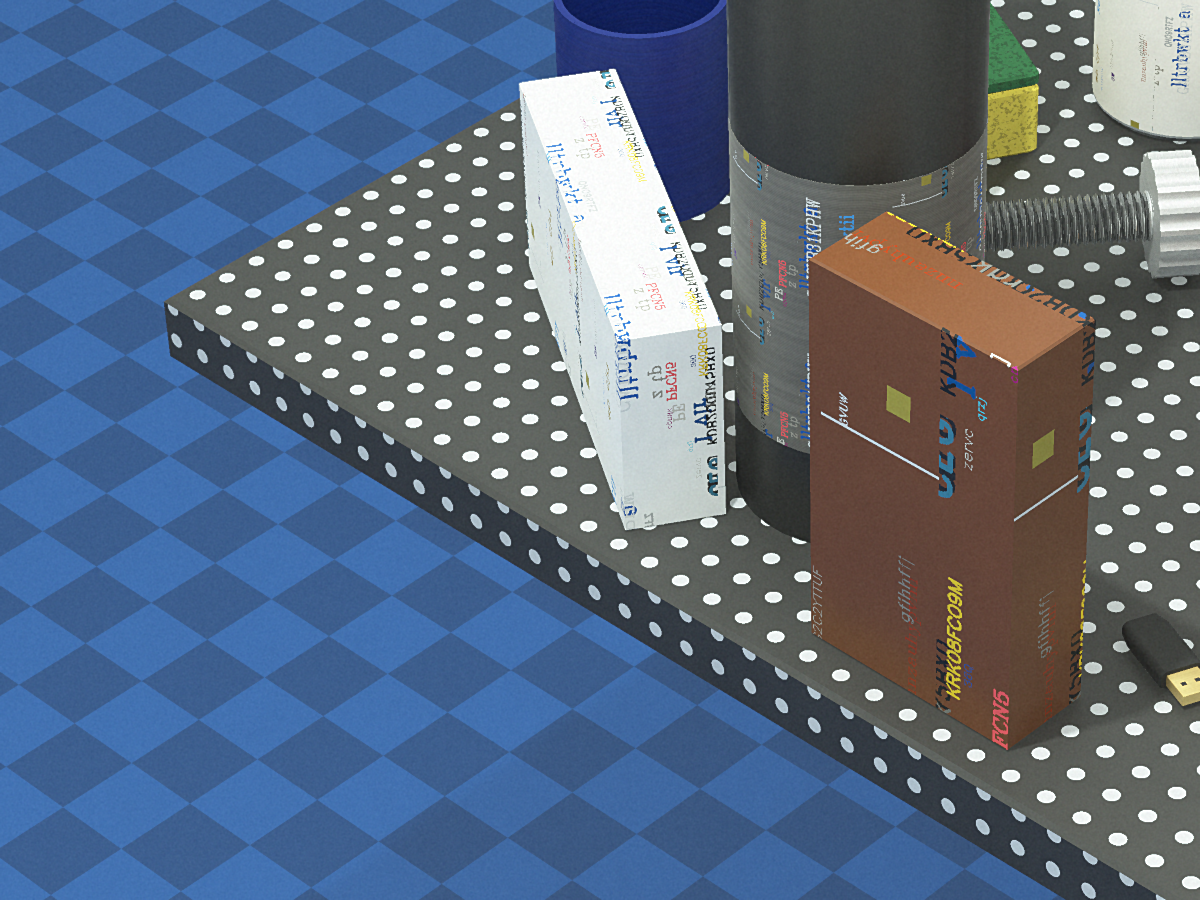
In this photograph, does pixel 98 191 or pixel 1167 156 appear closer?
pixel 1167 156

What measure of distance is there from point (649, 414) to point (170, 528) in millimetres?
1136

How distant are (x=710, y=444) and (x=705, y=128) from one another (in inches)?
7.63

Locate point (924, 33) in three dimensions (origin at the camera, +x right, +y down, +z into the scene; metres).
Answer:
(0.105, -0.135, 1.421)

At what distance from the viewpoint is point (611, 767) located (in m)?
2.445

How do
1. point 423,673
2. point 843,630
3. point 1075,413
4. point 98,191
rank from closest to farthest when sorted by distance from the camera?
point 1075,413
point 843,630
point 423,673
point 98,191

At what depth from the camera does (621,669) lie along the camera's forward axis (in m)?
2.512

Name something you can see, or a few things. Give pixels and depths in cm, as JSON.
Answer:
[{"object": "bolt", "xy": [1115, 217], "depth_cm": 165.6}, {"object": "plug", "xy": [1164, 656], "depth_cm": 148.2}]

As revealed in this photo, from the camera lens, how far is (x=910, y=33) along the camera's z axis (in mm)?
1419

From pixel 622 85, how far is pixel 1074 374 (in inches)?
13.32

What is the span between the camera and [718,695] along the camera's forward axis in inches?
98.05

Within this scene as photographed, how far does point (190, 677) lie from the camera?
2520mm

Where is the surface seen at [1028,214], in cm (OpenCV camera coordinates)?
(16.2, -8.9, 165.3)

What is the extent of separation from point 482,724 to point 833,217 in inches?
41.46

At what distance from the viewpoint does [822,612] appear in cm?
149.9

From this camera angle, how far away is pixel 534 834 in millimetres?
2403

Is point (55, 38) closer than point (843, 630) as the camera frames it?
No

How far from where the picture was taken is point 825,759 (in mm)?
2444
